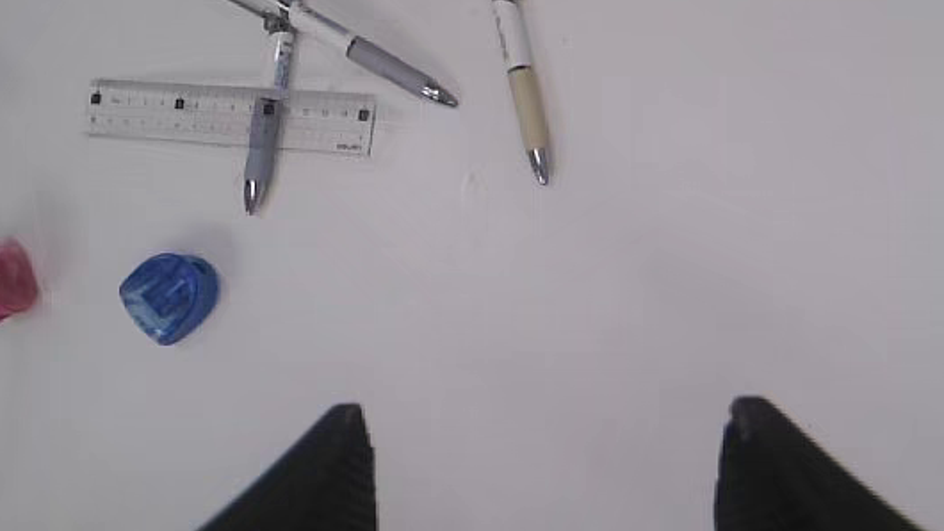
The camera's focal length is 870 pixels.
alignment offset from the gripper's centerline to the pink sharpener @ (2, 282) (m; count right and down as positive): (-0.25, 0.12)
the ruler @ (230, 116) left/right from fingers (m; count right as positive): -0.15
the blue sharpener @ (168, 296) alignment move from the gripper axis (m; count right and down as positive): (-0.17, 0.12)
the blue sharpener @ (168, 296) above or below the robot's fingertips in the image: above
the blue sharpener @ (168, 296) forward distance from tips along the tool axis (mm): 273
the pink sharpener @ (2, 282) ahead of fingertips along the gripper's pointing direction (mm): 286
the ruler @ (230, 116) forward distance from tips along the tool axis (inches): 13
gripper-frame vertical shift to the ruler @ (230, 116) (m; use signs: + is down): 0.05
